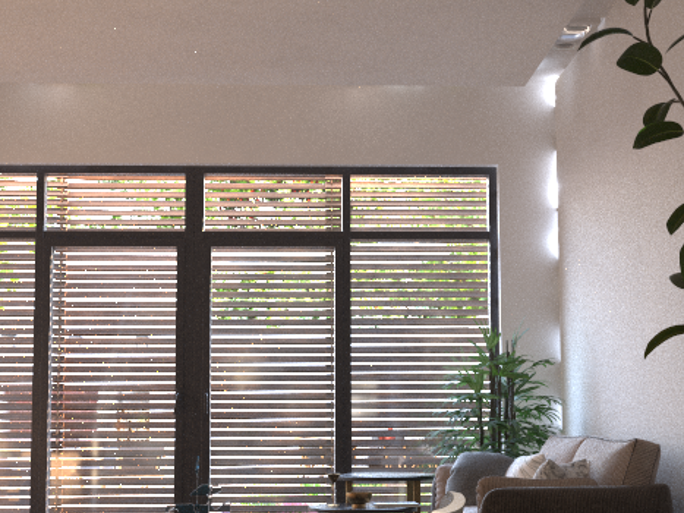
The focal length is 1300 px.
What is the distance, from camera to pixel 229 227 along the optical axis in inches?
385

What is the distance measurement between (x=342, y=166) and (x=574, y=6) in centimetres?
267

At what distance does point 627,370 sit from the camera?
7.65 metres

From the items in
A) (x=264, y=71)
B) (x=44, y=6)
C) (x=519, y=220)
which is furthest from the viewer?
(x=519, y=220)

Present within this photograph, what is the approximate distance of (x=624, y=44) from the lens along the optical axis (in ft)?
25.5

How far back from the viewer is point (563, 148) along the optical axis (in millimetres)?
9525

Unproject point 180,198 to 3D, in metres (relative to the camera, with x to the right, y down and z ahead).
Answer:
(-1.21, -0.44, 9.81)

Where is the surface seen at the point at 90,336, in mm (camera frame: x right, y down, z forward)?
(-1873, 595, 9654)

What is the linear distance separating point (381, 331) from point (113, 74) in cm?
272

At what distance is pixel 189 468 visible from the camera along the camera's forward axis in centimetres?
948

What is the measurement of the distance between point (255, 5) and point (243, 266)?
265cm

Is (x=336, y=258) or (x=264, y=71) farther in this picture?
(x=336, y=258)

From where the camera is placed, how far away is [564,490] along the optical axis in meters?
6.15

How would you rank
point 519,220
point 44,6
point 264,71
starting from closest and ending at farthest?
point 44,6 → point 264,71 → point 519,220

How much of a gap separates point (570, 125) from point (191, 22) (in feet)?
9.58

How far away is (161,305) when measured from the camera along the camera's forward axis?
9697mm

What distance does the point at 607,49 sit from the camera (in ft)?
26.9

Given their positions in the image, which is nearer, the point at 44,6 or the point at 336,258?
the point at 44,6

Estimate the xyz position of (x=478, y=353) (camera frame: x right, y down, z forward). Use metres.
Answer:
(1.03, 0.73, 9.74)

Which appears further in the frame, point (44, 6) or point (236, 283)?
point (236, 283)

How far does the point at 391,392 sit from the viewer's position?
9682 millimetres

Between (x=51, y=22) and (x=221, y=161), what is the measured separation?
81.5 inches

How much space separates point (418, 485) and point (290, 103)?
3014 millimetres
